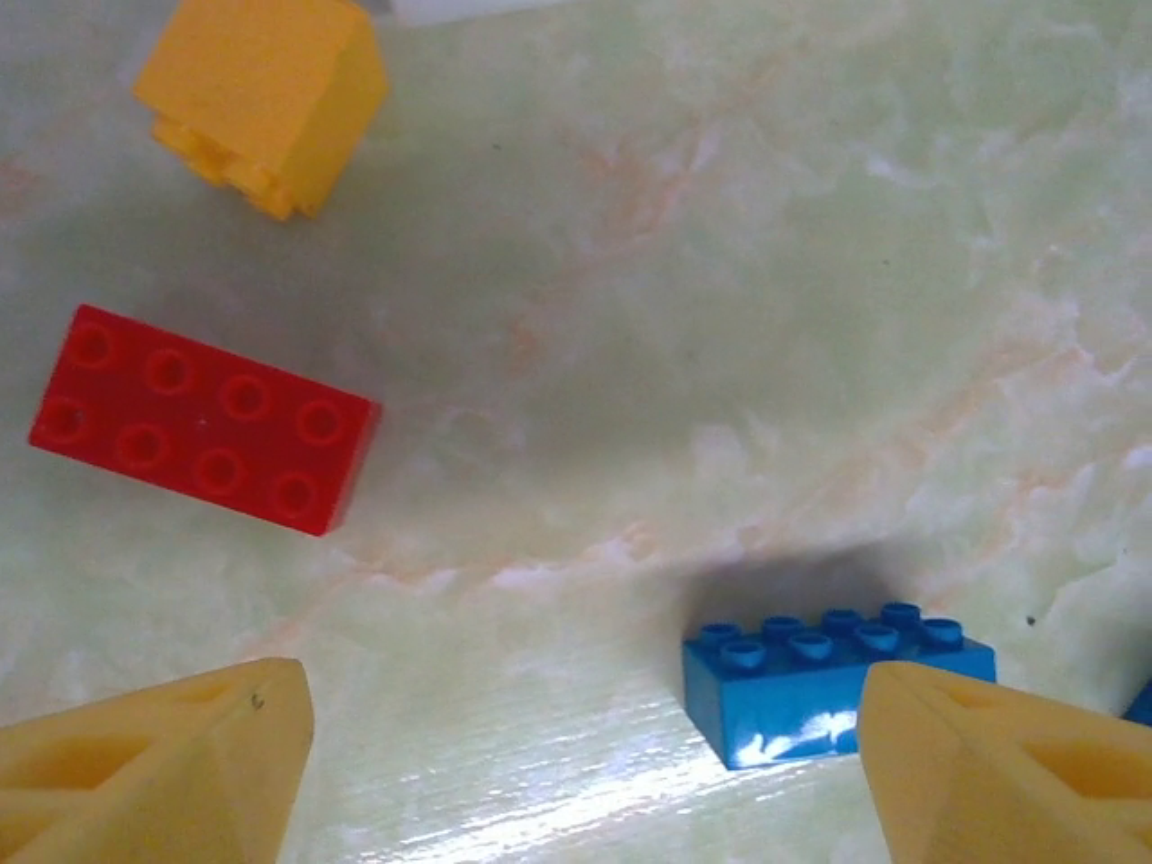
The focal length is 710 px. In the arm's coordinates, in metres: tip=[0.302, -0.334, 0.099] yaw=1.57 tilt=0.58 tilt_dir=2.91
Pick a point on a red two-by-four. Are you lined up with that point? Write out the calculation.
Red two-by-four: pixel (202, 418)
Spot straight below the gripper: (536, 569)
Offset right in the picture ≈ -0.072 m
Offset up in the picture ≈ 0.035 m
Picture right, in the arm's axes = (cos(yaw), sin(yaw)) = (cos(1.57), sin(1.57)) = (0.001, 1.000)
Picture up, in the arm's axes = (-sin(yaw), cos(yaw)) = (-1.000, 0.001)
Move = offset right × picture right + offset up × picture up = -0.072 × (0.001, 1.000) + 0.035 × (-1.000, 0.001) = (-0.035, -0.072) m
Target = tip + move = (0.302, -0.334) + (-0.035, -0.072) = (0.267, -0.406) m
Length of the move = √((-0.035)² + (-0.072)²) = 0.080 m
Lined up (within 0.02 m)? 0.080 ≥ 0.02, so no
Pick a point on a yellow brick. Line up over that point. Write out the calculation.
Yellow brick: pixel (261, 99)
Spot straight below the gripper: (536, 569)
Offset right in the picture ≈ -0.058 m
Offset up in the picture ≈ 0.098 m
Picture right, in the arm's axes = (cos(yaw), sin(yaw)) = (cos(1.57), sin(1.57)) = (0.001, 1.000)
Picture up, in the arm's axes = (-sin(yaw), cos(yaw)) = (-1.000, 0.001)
Move = offset right × picture right + offset up × picture up = -0.058 × (0.001, 1.000) + 0.098 × (-1.000, 0.001) = (-0.098, -0.058) m
Target = tip + move = (0.302, -0.334) + (-0.098, -0.058) = (0.204, -0.392) m
Length of the move = √((-0.098)² + (-0.058)²) = 0.114 m
Lined up already (within 0.02 m)? 0.114 ≥ 0.02, so no
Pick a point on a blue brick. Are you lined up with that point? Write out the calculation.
Blue brick: pixel (837, 684)
Spot straight below the gripper: (536, 569)
Offset right in the picture ≈ 0.064 m
Offset up in the picture ≈ -0.022 m
Picture right, in the arm's axes = (cos(yaw), sin(yaw)) = (cos(1.57), sin(1.57)) = (0.001, 1.000)
Picture up, in the arm's axes = (-sin(yaw), cos(yaw)) = (-1.000, 0.001)
Move = offset right × picture right + offset up × picture up = 0.064 × (0.001, 1.000) + (-0.022) × (-1.000, 0.001) = (0.022, 0.064) m
Target = tip + move = (0.302, -0.334) + (0.022, 0.064) = (0.324, -0.270) m
Length of the move = √(0.022² + 0.064²) = 0.068 m
Lined up (within 0.02 m)? 0.068 ≥ 0.02, so no
